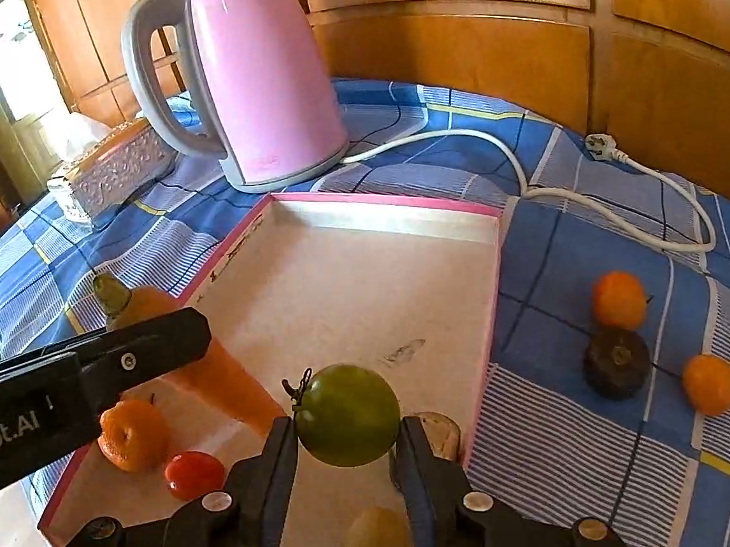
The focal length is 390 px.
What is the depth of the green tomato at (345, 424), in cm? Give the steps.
Actual span ≈ 3.1 cm
Endpoints: (333, 464), (363, 368)
Span in the image = √((363 - 333)² + (464 - 368)²) = 101 px
Depth = focal length × actual span / span in the image = 390 × 3.1 / 101 = 12.0 cm
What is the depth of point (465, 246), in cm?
26.0
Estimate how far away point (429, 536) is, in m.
0.072
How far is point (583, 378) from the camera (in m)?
0.187
